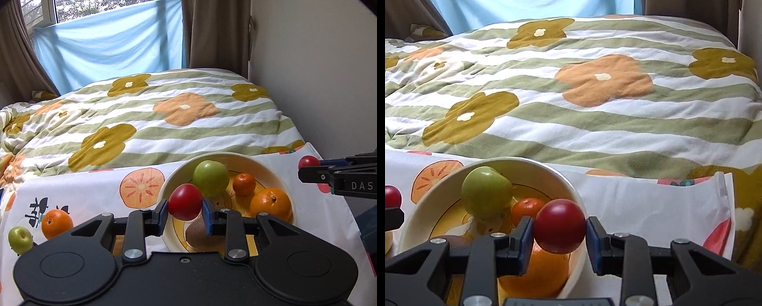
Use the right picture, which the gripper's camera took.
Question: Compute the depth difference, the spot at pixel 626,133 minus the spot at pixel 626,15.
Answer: Depth difference is -476mm.

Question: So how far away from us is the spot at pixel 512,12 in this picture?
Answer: The camera is 1440mm from the spot at pixel 512,12.

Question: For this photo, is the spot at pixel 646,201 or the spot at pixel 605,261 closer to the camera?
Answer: The spot at pixel 605,261 sits closer.

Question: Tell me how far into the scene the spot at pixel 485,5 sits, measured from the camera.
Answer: Approximately 1424mm.

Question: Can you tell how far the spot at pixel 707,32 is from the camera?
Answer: Maybe 961mm.

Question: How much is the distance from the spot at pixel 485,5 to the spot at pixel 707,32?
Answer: Somewhere around 1233mm.

